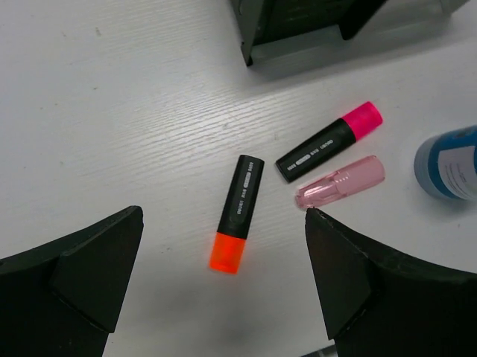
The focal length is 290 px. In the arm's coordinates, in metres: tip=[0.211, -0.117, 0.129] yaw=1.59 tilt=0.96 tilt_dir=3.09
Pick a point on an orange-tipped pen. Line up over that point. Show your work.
Orange-tipped pen: pixel (237, 216)
Spot straight below the gripper: (214, 208)
Error right in the picture ≈ 0.020 m
Error up in the picture ≈ -0.006 m
Picture right, in the arm's axes = (cos(yaw), sin(yaw)) = (cos(1.59), sin(1.59)) = (-0.019, 1.000)
Picture up, in the arm's axes = (-sin(yaw), cos(yaw)) = (-1.000, -0.019)
Move = error right × picture right + error up × picture up = 0.020 × (-0.019, 1.000) + (-0.006) × (-1.000, -0.019) = (0.006, 0.020) m
New position = tip + move = (0.211, -0.117) + (0.006, 0.020) = (0.217, -0.097) m
Length of the move = √(0.006² + 0.020²) = 0.021 m
Lined up before the move (within 0.02 m)? 0.021 ≥ 0.02, so no
